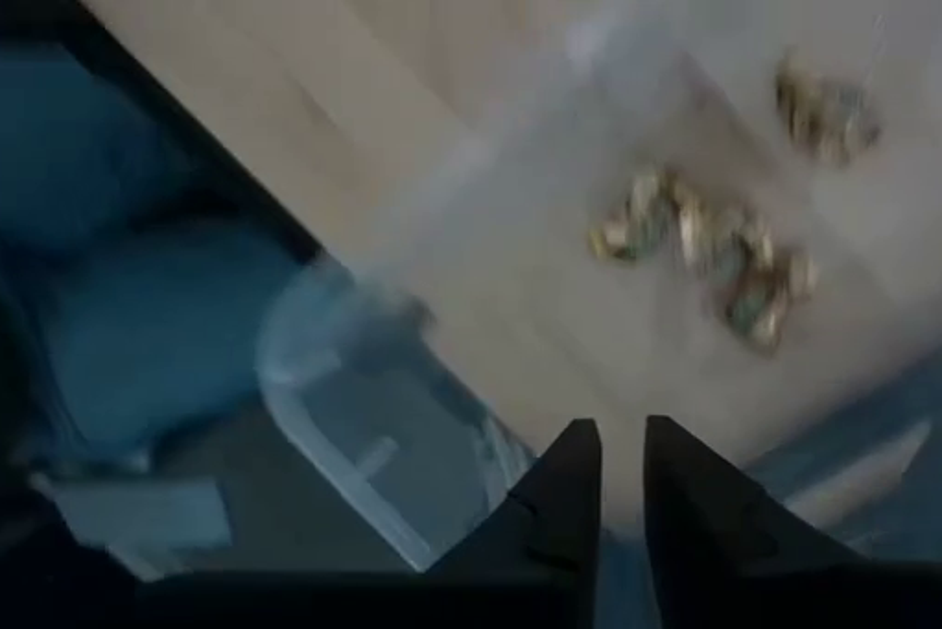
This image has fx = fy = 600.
- What length does the gold foil-wrapped candy @ column 824, row 104 have in meters? Digits only.
= 0.045
- What's the camera's distance to the gold foil-wrapped candy @ column 824, row 104 in meters? Digits only.
= 0.244
